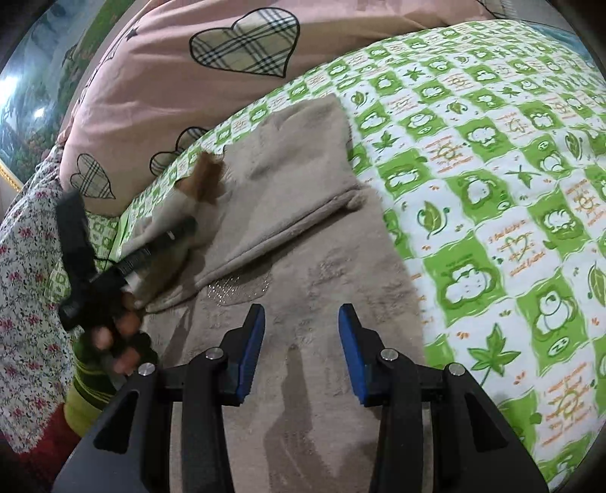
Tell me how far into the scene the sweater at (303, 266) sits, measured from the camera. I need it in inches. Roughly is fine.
I'd estimate 7 in.
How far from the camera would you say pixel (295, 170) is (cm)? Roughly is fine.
That's 22 cm.
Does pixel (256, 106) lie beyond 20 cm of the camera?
Yep
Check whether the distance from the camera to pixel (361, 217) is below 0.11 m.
Nope
